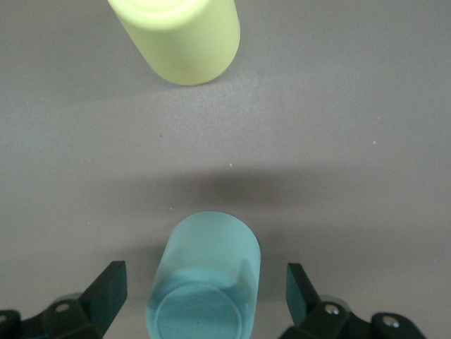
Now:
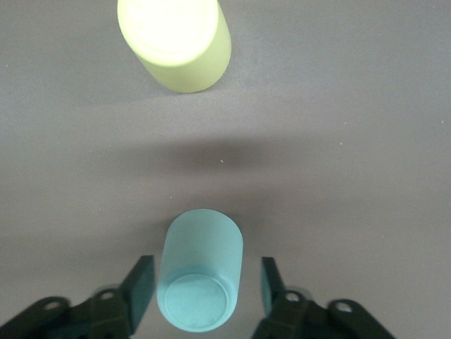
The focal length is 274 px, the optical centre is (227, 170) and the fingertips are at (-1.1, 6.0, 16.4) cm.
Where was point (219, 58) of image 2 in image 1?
[225, 36]
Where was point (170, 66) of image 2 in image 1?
[161, 30]
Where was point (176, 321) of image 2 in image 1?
out of view
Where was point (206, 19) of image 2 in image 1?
out of view
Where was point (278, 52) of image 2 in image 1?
[295, 37]
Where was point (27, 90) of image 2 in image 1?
[14, 88]
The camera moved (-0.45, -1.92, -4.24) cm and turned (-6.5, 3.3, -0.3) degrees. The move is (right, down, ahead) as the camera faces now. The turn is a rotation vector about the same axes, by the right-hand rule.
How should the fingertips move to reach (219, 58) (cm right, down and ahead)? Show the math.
Same point in image 1: (225, 36)
Lens distortion: small
With the camera's turn undone = (225, 36) rotated by (6.5, -3.3, 0.3) degrees = (209, -5)
Shift in y = -5 - 58 = -63 px
Pixels from centre = -5 - 170 = -175 px
Depth = (focal length · move down - pixels from centre · move ahead) / shift = (274 · (-1.92) - (-175) · (-4.24)) / (-63) = (-526.08 - 742) / (-63) = -1268.08 / (-63) = 20.1 cm
Right of the camera = (x - centre x) · depth / focal length = (219 - 227) · 20.1 / 274 = -0.6 cm
Down from the camera = (y - centre y) · depth / focal length = (58 - 170) · 20.1 / 274 = -8.2 cm
Offset = (right, down, depth) - fingertips = (-0.6, -8.2, 20.1) - (-1.1, 6.0, 16.4) = (0.5, -14.2, 3.7) cm
Between the fingers? no
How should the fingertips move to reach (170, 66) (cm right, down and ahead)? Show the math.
Same point in image 1: (161, 30)
Lens distortion: small
With the camera's turn undone = (161, 30) rotated by (6.5, -3.3, 0.3) degrees = (140, -15)
Shift in y = -15 - 66 = -81 px
Pixels from centre = -15 - 170 = -185 px
Depth = (focal length · move down - pixels from centre · move ahead) / shift = (274 · (-1.92) - (-185) · (-4.24)) / (-81) = (-526.08 - 784.4) / (-81) = -1310.48 / (-81) = 16.2 cm
Right of the camera = (x - centre x) · depth / focal length = (170 - 227) · 16.2 / 274 = -3.4 cm
Down from the camera = (y - centre y) · depth / focal length = (66 - 170) · 16.2 / 274 = -6.1 cm
Offset = (right, down, depth) - fingertips = (-3.4, -6.1, 16.2) - (-1.1, 6.0, 16.4) = (-2.3, -12.1, -0.2) cm
Between the fingers? no
